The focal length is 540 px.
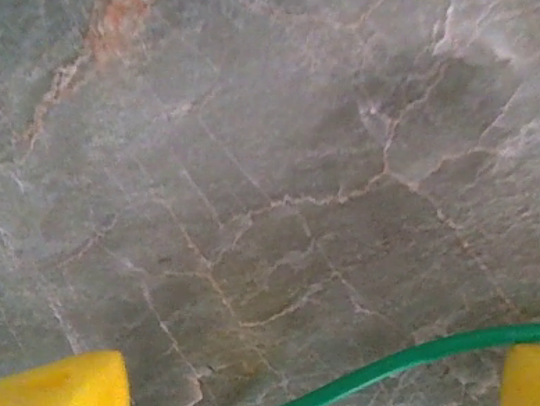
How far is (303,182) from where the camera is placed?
0.10 meters

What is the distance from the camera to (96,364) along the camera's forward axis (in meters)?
0.09

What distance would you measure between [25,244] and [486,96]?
0.318 feet

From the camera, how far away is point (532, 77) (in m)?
0.09

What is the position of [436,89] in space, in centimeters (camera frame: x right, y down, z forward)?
(2.9, -2.0, 9.3)

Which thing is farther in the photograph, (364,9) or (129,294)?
(129,294)

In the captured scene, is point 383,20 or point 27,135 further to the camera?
point 27,135

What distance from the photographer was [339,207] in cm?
10.1

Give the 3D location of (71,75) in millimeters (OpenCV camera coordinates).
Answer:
(-39, -25, 109)

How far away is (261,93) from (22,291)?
6.7cm

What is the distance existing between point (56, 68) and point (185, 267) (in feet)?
0.15

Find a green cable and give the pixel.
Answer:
(443, 349)

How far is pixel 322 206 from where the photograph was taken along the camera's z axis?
0.333 ft

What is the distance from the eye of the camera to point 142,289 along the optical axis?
114mm

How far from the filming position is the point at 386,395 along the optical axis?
4.13 inches

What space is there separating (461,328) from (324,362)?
0.088 feet

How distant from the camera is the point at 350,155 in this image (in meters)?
0.10
